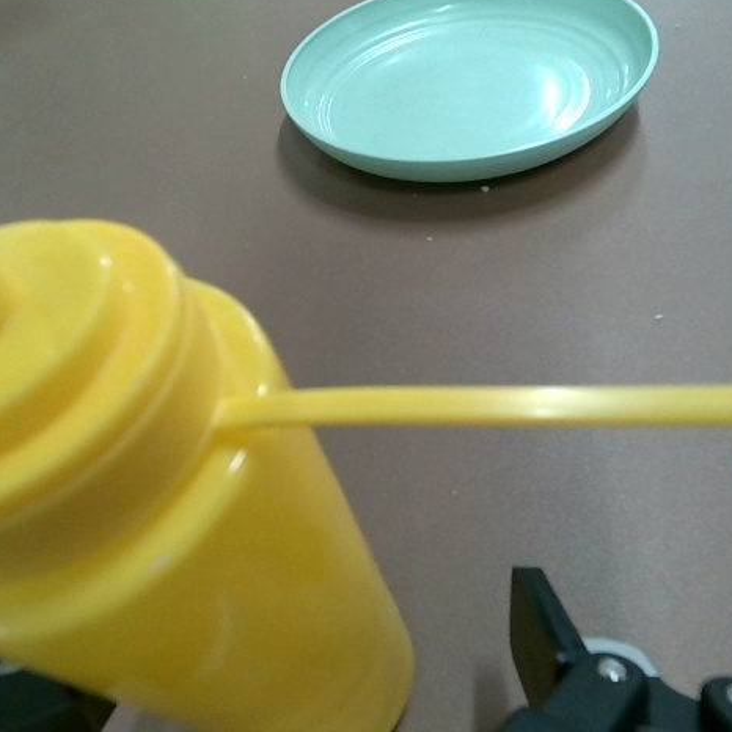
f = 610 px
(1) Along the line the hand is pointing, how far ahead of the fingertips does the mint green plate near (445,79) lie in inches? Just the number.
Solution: 8.3
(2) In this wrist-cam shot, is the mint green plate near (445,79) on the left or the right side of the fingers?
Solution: right
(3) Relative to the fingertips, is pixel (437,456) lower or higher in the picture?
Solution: higher
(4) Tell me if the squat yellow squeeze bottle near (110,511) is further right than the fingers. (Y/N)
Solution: N
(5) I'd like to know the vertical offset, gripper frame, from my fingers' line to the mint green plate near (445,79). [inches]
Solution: up by 7.8
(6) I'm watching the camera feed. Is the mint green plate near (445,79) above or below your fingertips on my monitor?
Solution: above
